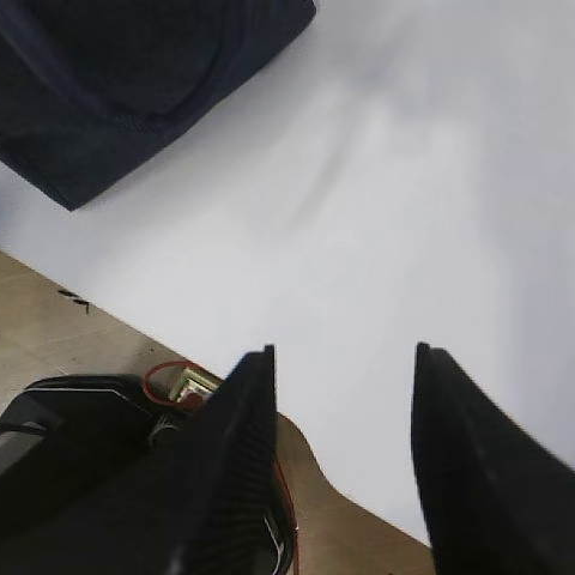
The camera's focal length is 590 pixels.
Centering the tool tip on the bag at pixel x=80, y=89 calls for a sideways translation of 4.6 inches to the left.
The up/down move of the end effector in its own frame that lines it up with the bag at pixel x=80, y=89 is 1.3 inches up.
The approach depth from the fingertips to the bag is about 7.4 inches.
